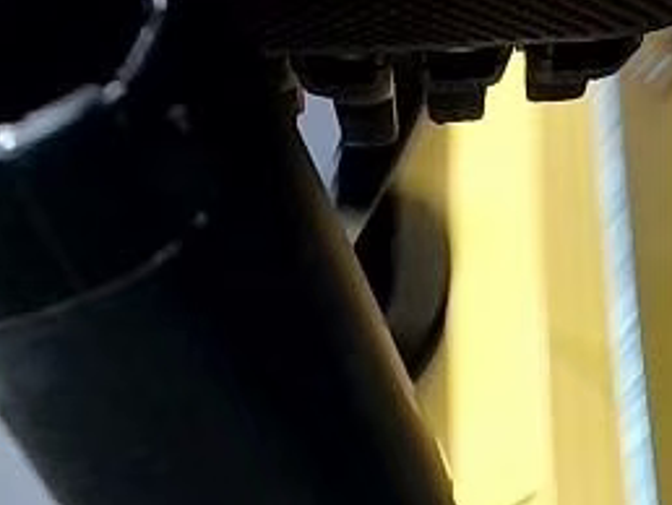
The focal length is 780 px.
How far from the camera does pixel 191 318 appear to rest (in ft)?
0.20

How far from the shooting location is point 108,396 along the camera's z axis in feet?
0.21

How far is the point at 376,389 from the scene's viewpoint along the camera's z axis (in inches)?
2.94

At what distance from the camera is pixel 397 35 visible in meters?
0.07

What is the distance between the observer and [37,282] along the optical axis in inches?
2.33

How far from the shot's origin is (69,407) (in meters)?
0.06

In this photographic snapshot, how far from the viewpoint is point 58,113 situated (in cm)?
5.6

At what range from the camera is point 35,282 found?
0.06 meters

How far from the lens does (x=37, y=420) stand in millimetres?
66
